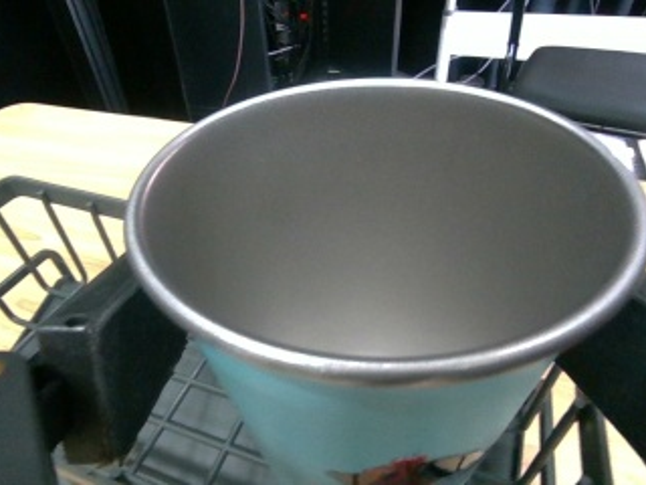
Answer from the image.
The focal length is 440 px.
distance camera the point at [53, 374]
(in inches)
2.5 inches
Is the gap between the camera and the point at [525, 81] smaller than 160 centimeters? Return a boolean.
True
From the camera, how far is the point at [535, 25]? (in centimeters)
149.8 centimeters
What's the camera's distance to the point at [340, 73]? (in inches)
78.0 inches
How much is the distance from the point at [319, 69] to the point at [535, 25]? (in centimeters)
90.0 centimeters
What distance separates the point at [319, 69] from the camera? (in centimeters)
200.4 centimeters
